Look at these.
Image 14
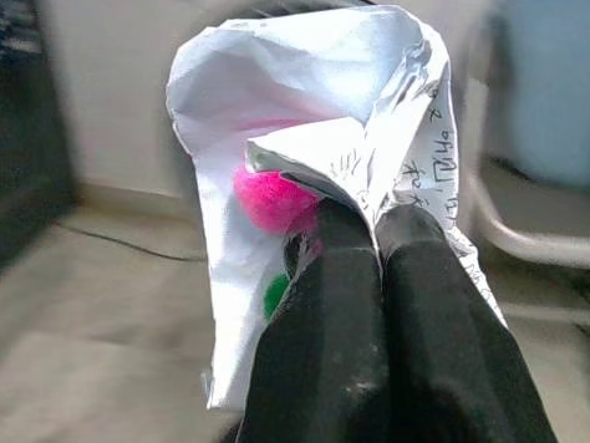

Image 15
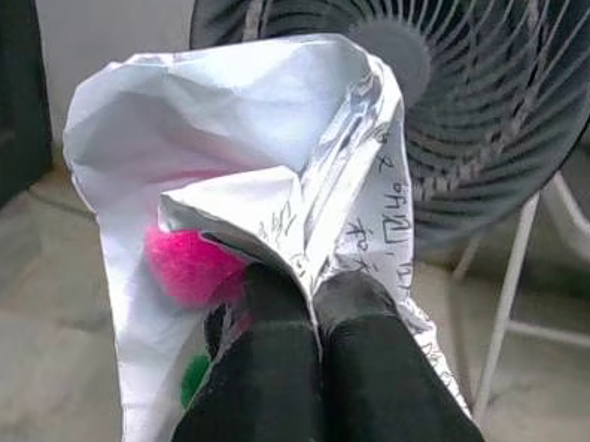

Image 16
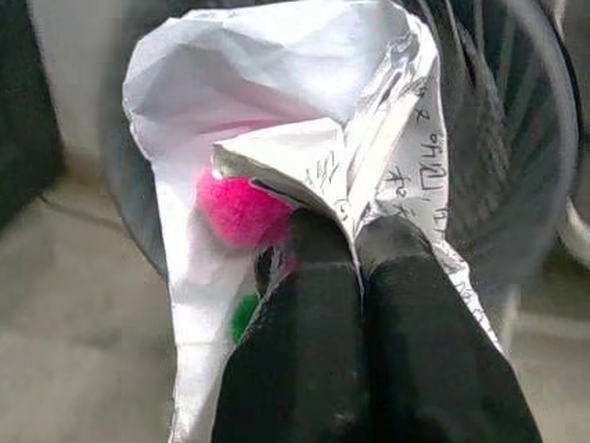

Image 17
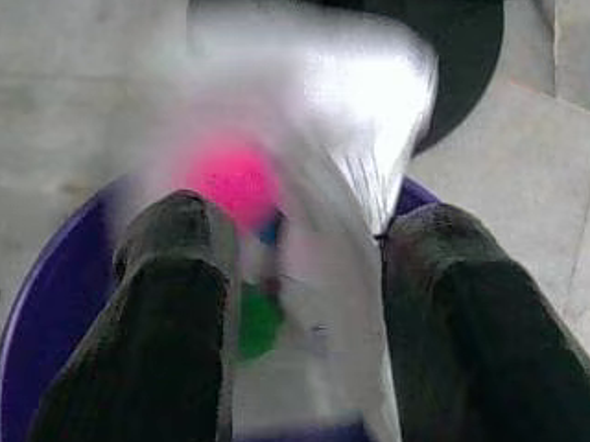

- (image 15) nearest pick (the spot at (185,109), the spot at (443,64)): The spot at (185,109).
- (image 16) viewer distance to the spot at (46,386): 91.8 cm.
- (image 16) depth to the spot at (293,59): 10.7 cm.
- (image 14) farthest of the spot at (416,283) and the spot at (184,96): The spot at (184,96).
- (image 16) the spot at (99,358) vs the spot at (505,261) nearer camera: The spot at (505,261).
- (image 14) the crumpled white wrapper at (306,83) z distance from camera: 11.2 cm.
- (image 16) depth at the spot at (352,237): 8.2 cm.
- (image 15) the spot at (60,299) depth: 107.4 cm.
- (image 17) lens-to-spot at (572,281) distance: 65.4 cm.
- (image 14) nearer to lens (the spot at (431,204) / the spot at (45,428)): The spot at (431,204).
